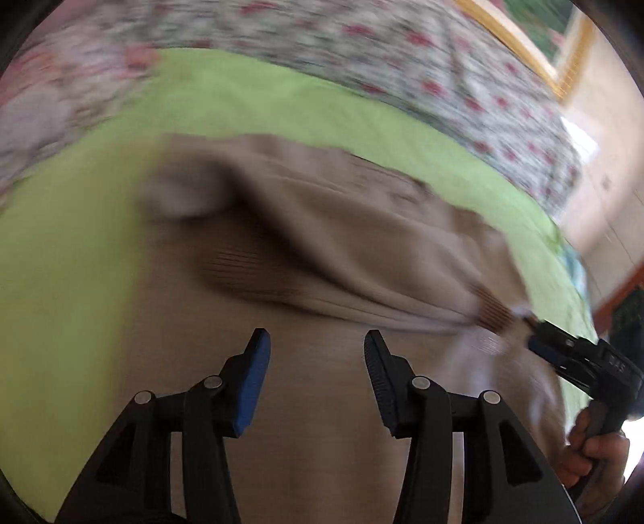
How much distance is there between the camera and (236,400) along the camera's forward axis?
0.230ft

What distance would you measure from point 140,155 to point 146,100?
0.142 metres

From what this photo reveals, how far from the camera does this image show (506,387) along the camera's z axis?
0.198 meters

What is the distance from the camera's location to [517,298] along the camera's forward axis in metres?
0.258

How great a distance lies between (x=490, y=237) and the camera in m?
0.329

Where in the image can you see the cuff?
(494, 318)

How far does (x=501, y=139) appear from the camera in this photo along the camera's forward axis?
0.391 meters

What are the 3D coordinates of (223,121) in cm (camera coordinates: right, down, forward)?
(-13.0, -20.8, 28.3)

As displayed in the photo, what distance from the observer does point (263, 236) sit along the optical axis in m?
0.171

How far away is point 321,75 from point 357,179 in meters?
0.221

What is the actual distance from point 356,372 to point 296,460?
7.3 centimetres

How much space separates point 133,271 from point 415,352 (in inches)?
9.06

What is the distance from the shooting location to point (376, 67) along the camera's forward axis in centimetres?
30.4

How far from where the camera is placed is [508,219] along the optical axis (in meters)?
0.447

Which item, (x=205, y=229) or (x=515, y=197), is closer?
(x=205, y=229)

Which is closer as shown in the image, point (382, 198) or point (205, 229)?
point (205, 229)

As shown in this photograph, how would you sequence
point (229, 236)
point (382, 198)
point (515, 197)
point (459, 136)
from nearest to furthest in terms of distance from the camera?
point (229, 236), point (382, 198), point (459, 136), point (515, 197)

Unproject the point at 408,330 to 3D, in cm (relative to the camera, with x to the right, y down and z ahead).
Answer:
(7.6, 4.9, 19.3)
